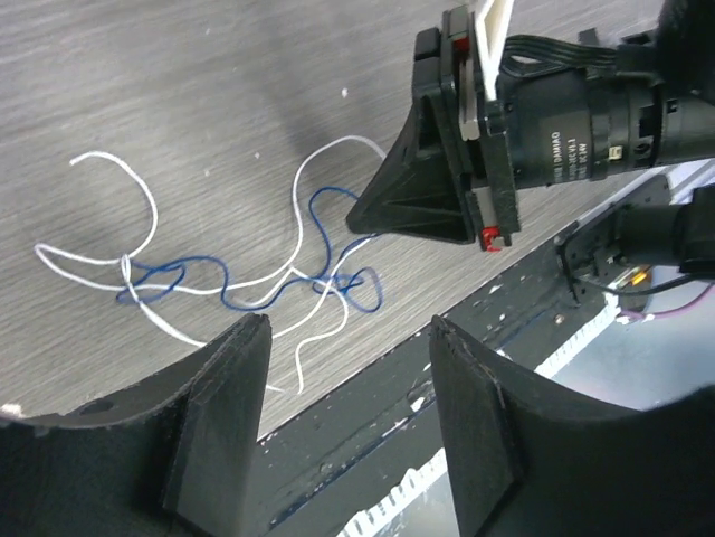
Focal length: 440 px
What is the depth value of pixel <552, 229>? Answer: 429 mm.
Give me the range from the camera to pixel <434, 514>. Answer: 377 mm.
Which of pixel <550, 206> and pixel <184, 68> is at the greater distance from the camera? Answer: Pixel <550, 206>.
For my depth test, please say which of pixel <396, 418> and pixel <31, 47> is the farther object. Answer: Pixel <396, 418>.
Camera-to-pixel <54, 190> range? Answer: 234 mm.
